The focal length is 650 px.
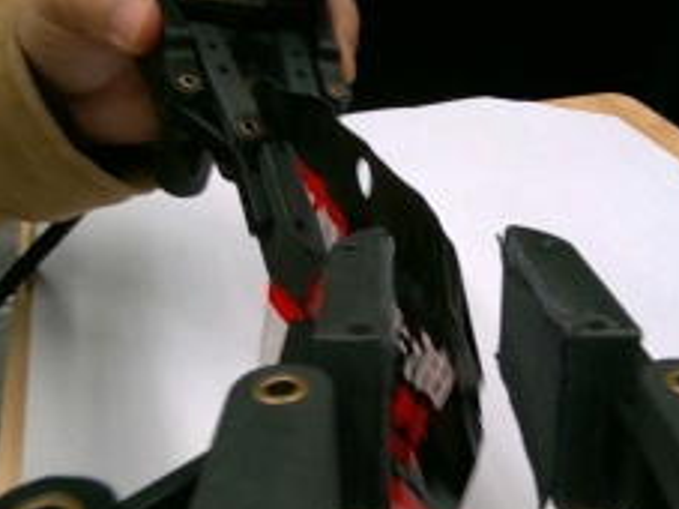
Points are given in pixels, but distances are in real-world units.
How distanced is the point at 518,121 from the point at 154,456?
0.430m

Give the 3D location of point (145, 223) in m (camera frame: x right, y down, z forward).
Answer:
(-0.129, -0.022, 0.448)

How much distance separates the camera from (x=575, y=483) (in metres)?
0.080

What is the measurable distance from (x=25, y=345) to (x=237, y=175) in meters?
0.231

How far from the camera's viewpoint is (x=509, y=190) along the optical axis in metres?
0.492

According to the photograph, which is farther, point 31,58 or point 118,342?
point 118,342

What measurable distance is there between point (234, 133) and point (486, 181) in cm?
34.2

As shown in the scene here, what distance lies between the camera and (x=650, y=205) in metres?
0.480

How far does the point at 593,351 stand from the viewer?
74 mm

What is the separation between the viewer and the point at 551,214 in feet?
1.533

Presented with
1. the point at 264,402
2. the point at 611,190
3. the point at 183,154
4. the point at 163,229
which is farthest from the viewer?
the point at 611,190

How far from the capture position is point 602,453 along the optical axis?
0.254 ft

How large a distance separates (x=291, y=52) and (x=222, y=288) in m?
0.203

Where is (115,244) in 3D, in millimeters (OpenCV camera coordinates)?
(-143, -7, 431)

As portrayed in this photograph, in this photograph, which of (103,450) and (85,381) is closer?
(103,450)

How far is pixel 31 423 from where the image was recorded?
32.4 cm

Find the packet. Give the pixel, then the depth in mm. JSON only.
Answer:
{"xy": [417, 282], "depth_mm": 136}

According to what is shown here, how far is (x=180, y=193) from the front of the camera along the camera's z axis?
28.3 centimetres
